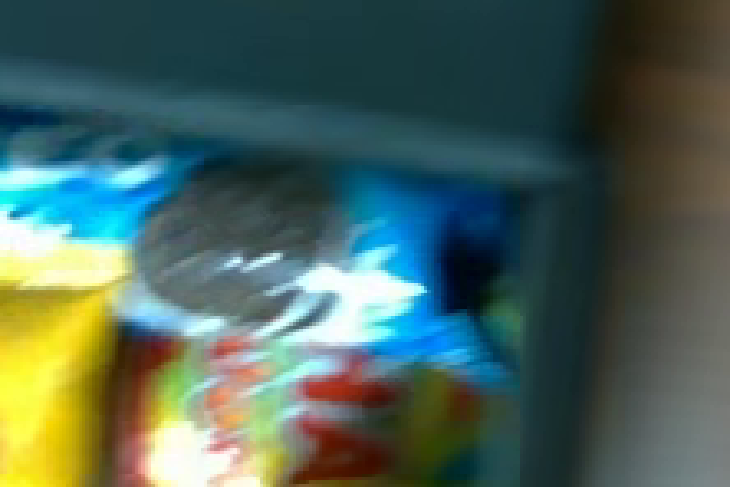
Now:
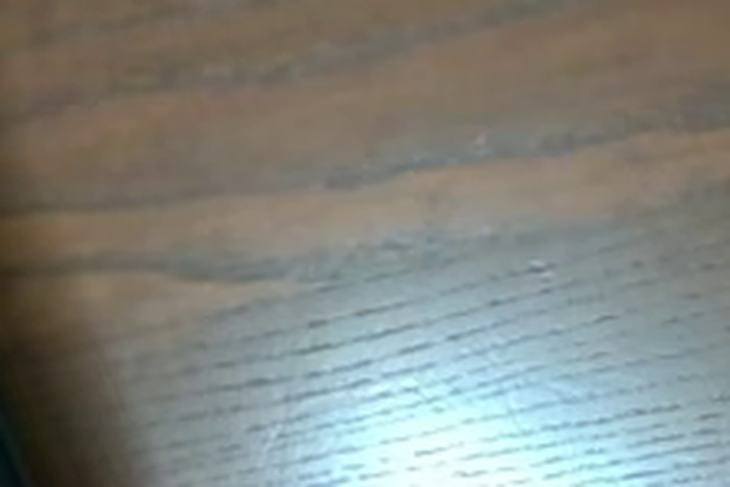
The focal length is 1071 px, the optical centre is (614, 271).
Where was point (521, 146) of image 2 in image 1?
out of view
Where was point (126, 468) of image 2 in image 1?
[689, 377]
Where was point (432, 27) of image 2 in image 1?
out of view
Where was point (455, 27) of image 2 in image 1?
out of view
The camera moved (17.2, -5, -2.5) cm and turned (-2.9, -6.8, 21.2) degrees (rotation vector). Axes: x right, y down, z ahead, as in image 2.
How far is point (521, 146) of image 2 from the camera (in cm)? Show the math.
In image 1: out of view, so can't triangulate
Depth ≈ 23.0 cm
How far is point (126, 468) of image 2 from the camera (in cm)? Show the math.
In image 1: (689, 377)
Lens distortion: small
Corrected for the turn = (689, 377) rotated by (2.9, 6.8, -21.2) degrees = (839, 267)
Parallax in x = 839 - 126 = 713 px
Pixels from centre = 839 - 614 = 225 px
Depth = (focal length * move right - pixels from centre * move ahead) / parallax = (1071 * 17.2 - 225 * (-2.5)) / 713 = (18421.2 - (-562.5)) / 713 = 18983.7 / 713 = 26.6 cm
